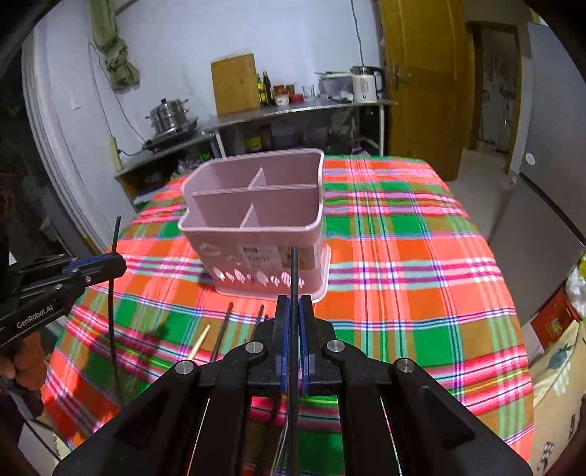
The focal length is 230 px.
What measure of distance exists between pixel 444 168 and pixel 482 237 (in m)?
1.80

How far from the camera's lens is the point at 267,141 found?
150.3 cm

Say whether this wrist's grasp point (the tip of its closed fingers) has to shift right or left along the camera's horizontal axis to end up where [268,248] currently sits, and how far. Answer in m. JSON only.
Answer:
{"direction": "left", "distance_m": 0.022}

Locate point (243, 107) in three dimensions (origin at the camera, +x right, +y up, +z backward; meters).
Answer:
(-0.340, 0.973, -1.350)

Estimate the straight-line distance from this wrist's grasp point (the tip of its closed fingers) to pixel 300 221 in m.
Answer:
0.12

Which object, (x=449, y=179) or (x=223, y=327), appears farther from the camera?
(x=449, y=179)

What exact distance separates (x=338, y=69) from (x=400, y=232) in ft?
5.33

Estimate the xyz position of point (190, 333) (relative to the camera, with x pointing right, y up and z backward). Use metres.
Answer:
(-0.123, -0.108, -0.241)

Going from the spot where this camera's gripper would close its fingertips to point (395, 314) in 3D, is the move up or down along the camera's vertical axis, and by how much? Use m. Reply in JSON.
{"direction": "down", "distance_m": 0.038}

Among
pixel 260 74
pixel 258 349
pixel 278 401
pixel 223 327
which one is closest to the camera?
pixel 258 349

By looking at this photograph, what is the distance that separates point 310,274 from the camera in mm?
225

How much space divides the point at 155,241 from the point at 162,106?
3.932 feet

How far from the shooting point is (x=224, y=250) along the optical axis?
22.1cm

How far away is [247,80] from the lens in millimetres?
1227

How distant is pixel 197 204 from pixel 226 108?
1501 mm

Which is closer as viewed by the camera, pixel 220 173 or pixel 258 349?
pixel 258 349

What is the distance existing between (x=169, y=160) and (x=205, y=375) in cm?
158.1

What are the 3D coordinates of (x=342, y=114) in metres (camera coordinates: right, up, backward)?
(0.369, 0.948, -1.409)

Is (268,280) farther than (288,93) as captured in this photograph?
No

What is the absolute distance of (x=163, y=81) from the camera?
1125mm

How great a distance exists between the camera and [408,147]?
138.7cm

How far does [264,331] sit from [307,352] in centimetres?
2.3

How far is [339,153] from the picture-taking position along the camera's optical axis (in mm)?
1348

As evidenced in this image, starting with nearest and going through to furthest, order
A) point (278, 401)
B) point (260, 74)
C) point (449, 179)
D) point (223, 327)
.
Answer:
point (278, 401), point (223, 327), point (260, 74), point (449, 179)

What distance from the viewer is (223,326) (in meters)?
0.24

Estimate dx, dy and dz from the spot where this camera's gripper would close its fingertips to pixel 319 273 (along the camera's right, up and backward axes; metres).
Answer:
(0.028, 0.008, -0.103)

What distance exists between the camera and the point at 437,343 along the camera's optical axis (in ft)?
0.59
